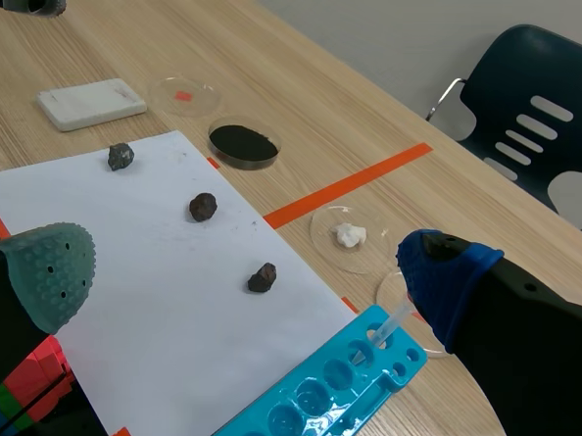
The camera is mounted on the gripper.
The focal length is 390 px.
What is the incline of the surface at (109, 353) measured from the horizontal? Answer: about 0°
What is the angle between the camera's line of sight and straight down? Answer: about 45°
